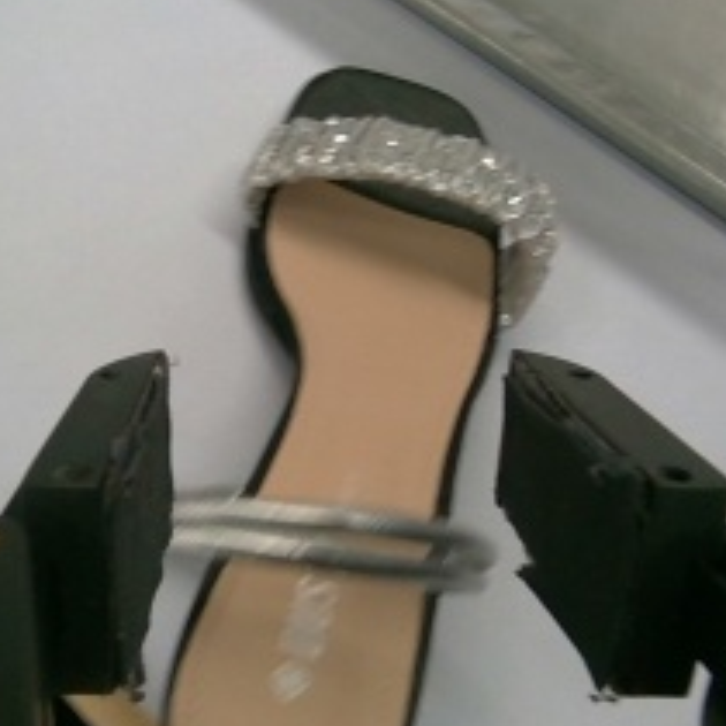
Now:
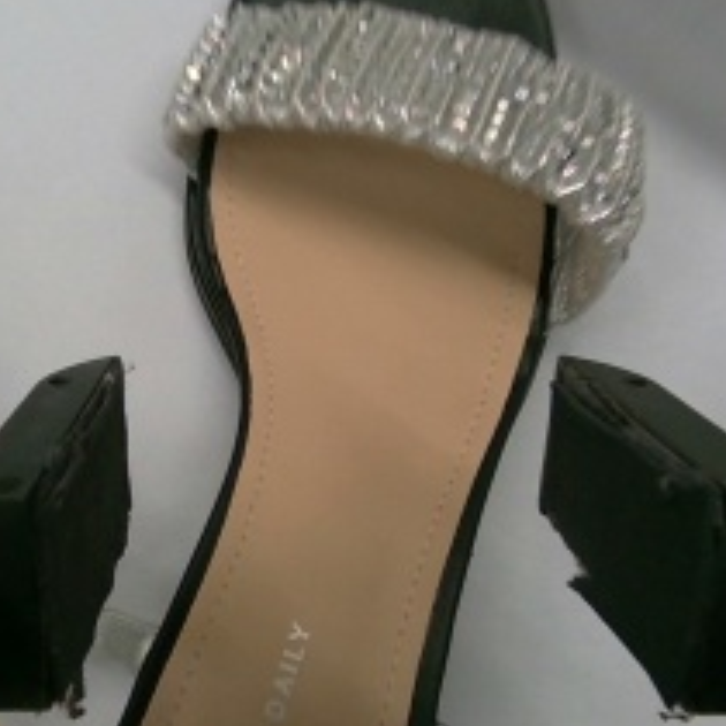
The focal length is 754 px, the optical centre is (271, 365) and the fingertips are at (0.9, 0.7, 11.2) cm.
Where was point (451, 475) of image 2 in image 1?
[428, 453]
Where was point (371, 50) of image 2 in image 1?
[391, 135]
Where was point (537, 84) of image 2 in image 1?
[490, 159]
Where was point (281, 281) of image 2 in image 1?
[319, 288]
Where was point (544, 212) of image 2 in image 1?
[492, 250]
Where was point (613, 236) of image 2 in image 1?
[539, 252]
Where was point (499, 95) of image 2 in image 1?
[469, 162]
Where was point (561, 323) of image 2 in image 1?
[507, 327]
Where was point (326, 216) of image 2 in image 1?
[347, 251]
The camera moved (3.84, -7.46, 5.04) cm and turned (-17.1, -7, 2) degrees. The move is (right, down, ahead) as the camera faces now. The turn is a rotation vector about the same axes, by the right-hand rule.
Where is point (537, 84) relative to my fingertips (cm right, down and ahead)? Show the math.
Match in image 1: (490, 159)
Lens distortion: small
Corrected for the turn = (490, 159) rotated by (17.1, 7, -2) degrees = (623, -143)
Shift in y = -143 − 84 = -227 px
Pixels from centre = -143 − 365 = -508 px
Depth = (focal length × move down − pixels from centre × move ahead) ÷ shift = (754 × (-7.46) − (-508) × 5.04) ÷ (-227) = (-5624.84 − (-2560.32)) ÷ (-227) = -3064.52 ÷ (-227) = 13.5 cm
Right of the camera = (x − centre x) × depth ÷ focal length = (537 − 271) × 13.5 ÷ 754 = 4.8 cm
Down from the camera = (y − centre y) × depth ÷ focal length = (84 − 365) × 13.5 ÷ 754 = -5.0 cm
From the fingertips = (right, down, depth) − fingertips = (4.8, -5.0, 13.5) − (0.9, 0.7, 11.2) = (3.9, -5.7, 2.3) cm
If I closed now, would that point be between the fingertips? no
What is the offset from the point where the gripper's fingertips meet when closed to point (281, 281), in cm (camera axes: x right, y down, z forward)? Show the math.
Match in image 1: (319, 288)
Lens distortion: small
Corrected for the turn = (319, 288) rotated by (17.1, 7, -2) degrees = (414, 39)
Shift in y = 39 − 281 = -242 px
Pixels from centre = 39 − 365 = -326 px
Depth = (focal length × move down − pixels from centre × move ahead) ÷ shift = (754 × (-7.46) − (-326) × 5.04) ÷ (-242) = (-5624.84 − (-1643.04)) ÷ (-242) = -3981.8 ÷ (-242) = 16.5 cm
Right of the camera = (x − centre x) × depth ÷ focal length = (281 − 271) × 16.5 ÷ 754 = 0.2 cm
Down from the camera = (y − centre y) × depth ÷ focal length = (281 − 365) × 16.5 ÷ 754 = -1.8 cm
From the fingertips = (right, down, depth) − fingertips = (0.2, -1.8, 16.5) − (0.9, 0.7, 11.2) = (-0.7, -2.5, 5.3) cm
If I closed now, would that point be between the fingertips? no
